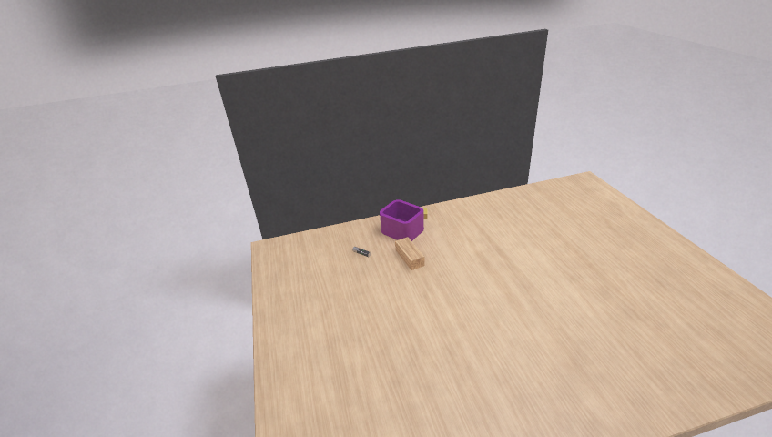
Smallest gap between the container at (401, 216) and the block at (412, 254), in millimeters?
15
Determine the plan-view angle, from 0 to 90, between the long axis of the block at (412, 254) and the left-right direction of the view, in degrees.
66
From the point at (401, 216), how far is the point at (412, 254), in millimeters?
194
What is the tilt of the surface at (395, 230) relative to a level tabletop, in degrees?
90
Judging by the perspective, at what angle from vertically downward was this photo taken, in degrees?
55
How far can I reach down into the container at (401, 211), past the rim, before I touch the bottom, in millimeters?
55
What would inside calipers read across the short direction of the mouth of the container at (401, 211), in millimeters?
71
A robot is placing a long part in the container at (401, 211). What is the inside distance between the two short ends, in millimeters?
84
